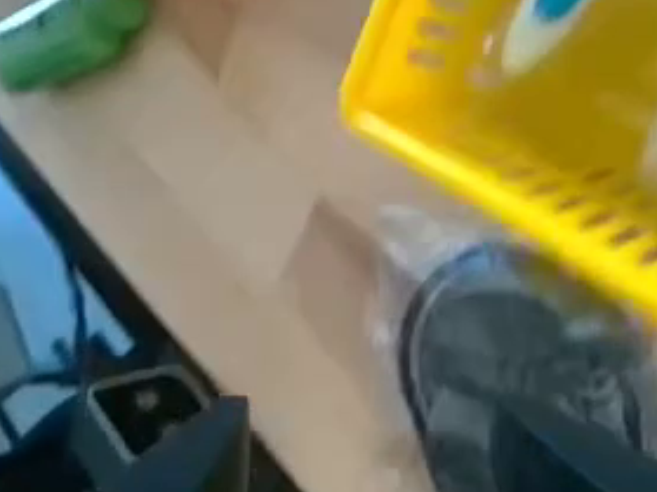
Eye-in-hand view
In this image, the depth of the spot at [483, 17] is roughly 7.4 inches.
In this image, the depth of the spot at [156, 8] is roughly 12.8 inches.
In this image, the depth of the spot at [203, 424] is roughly 3.5 inches.
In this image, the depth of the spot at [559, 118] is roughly 7.6 inches.
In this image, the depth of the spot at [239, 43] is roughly 11.5 inches.
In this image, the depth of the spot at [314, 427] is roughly 10.7 inches.
